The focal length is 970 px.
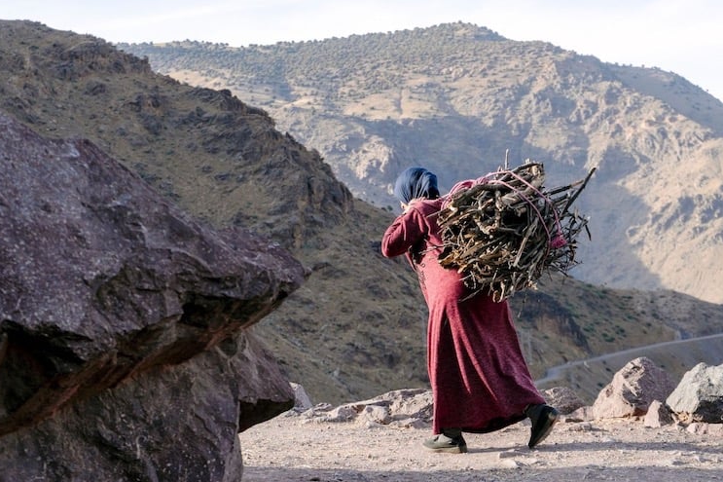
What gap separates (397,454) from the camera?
661 centimetres

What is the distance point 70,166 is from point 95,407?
3.18ft

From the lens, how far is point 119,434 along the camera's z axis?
12.8ft

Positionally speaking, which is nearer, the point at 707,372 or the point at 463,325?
the point at 463,325

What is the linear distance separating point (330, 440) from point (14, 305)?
4.48 m

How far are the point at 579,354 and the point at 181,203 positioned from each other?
17.4 meters

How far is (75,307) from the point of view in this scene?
346 centimetres

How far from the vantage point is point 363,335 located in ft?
89.5

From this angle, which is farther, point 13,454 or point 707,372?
point 707,372

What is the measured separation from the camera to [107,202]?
3862mm

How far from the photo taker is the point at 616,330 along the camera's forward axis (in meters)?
43.7

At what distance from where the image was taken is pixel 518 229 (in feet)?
17.9

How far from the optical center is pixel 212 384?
4330mm

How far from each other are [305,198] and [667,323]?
2473 centimetres

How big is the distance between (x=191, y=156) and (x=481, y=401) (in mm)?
28230

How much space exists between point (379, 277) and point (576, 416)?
21.6m

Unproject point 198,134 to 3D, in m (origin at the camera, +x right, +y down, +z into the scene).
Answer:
(-5.87, -3.81, 34.88)

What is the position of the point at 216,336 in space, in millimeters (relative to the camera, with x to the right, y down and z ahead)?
(-629, 414, 4209)

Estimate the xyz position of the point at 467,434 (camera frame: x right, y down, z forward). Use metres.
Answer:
(0.82, 1.49, 7.45)

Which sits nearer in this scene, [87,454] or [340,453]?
[87,454]

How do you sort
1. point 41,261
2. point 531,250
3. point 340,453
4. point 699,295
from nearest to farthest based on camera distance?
point 41,261, point 531,250, point 340,453, point 699,295

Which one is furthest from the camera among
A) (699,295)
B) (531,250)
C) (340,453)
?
(699,295)

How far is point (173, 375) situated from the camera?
13.7 feet
